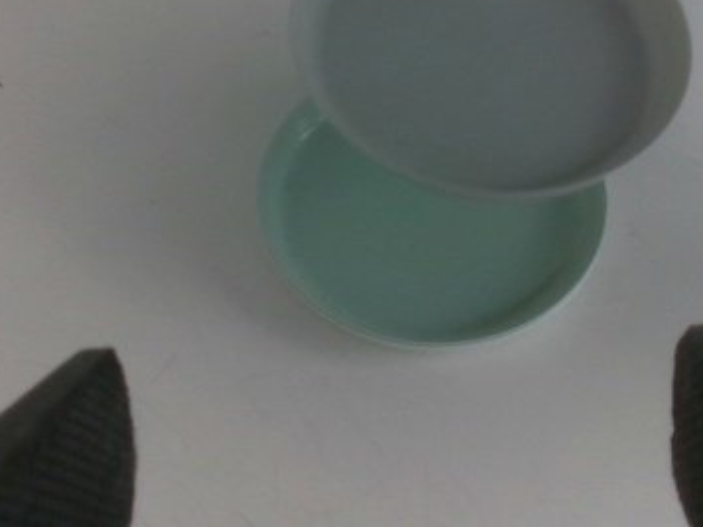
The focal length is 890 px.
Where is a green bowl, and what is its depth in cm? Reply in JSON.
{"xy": [432, 268], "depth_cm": 46.1}
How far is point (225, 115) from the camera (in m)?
0.545
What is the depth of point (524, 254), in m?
0.465
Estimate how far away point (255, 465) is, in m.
0.410
